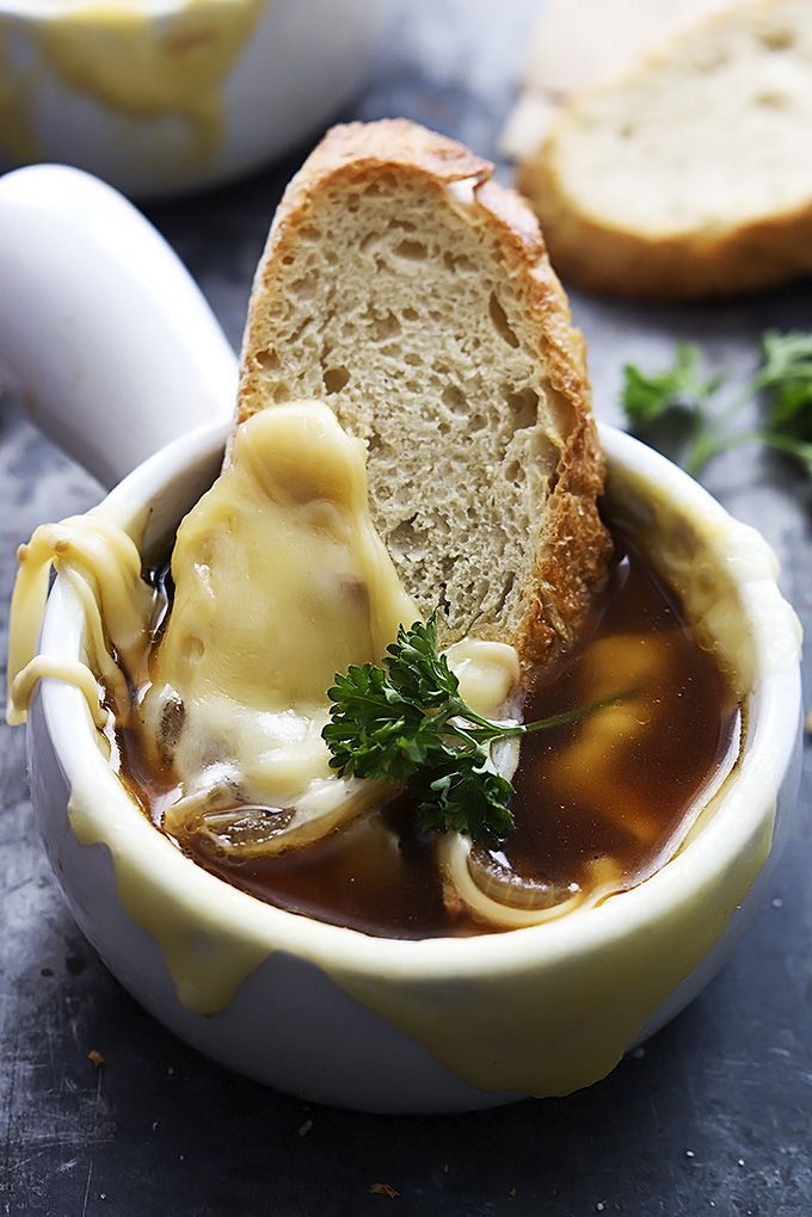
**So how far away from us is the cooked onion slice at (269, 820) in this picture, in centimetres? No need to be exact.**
36 centimeters

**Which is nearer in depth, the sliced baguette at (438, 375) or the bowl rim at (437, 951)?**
the bowl rim

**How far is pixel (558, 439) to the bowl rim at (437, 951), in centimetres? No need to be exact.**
10 centimeters

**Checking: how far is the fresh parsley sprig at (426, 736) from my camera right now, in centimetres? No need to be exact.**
36 centimeters

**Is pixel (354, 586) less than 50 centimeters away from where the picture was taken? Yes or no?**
yes

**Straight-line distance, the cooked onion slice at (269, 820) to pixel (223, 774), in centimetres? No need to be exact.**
1 centimeter

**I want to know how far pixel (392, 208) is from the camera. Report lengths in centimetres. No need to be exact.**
40 centimeters

